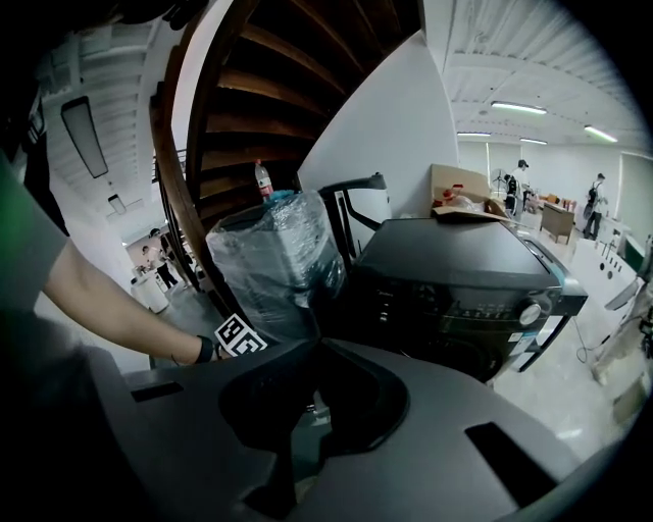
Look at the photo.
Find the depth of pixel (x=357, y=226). 48.0 inches
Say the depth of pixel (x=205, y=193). 38.6 inches
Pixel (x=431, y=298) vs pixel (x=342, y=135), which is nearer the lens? Pixel (x=431, y=298)
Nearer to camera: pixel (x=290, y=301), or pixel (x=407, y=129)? Pixel (x=290, y=301)
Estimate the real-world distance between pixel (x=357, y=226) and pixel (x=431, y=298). 38.3 inches
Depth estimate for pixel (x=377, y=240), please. 23.3 inches
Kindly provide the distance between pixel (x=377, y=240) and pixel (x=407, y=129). 52.3 inches
